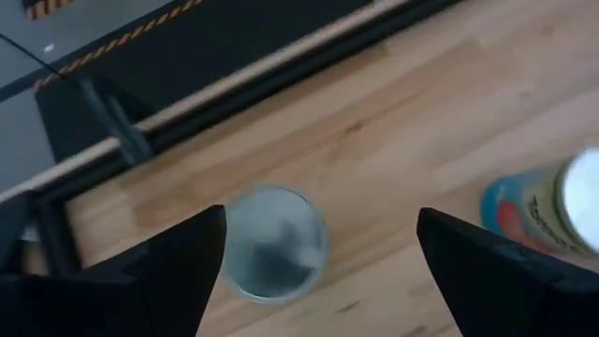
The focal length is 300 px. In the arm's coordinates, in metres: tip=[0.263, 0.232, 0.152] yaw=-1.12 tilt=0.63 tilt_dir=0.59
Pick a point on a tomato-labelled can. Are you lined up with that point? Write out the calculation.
Tomato-labelled can: at (539, 202)
Where the gripper would land if it went straight down: (332, 243)
Gap right in the image ≈ 0.126 m
Gap up in the image ≈ 0.020 m
Image right, in the arm's axes = (cos(yaw), sin(yaw)) = (cos(-1.12), sin(-1.12)) = (0.436, -0.900)
Image up, in the arm's axes = (-sin(yaw), cos(yaw)) = (0.900, 0.436)
Move = gap right * image right + gap up * image up = 0.126 * (0.436, -0.900) + 0.020 * (0.900, 0.436) = (0.073, -0.105) m
Goal = tip + move = (0.263, 0.232) + (0.073, -0.105) = (0.336, 0.127) m
Distance to move = sqrt(0.073^2 + (-0.105)^2) = 0.128 m
Lined up (within 0.02 m)? 0.128 >= 0.02, so no
